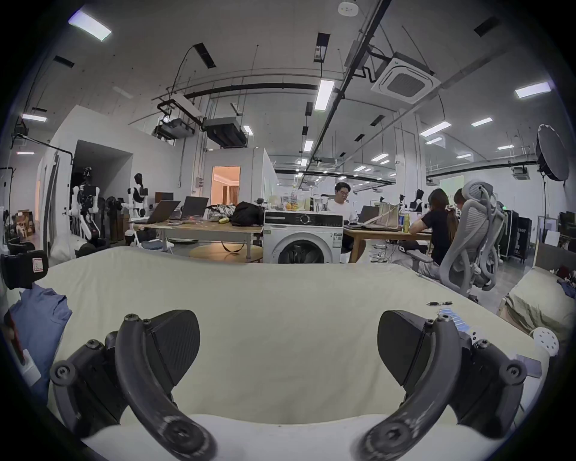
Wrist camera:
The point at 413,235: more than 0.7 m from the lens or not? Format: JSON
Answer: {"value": true}
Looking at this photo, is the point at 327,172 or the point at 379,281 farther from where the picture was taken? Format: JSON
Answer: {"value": "point at 327,172"}
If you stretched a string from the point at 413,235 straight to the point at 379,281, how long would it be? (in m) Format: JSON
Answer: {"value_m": 0.81}
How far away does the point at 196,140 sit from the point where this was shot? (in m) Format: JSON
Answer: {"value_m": 4.97}
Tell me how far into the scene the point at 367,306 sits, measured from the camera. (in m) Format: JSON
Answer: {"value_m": 0.48}
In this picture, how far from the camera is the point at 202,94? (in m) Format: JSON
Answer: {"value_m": 2.85}
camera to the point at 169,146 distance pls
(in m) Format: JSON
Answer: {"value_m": 4.49}
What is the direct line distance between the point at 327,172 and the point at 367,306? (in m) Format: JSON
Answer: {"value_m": 8.69}
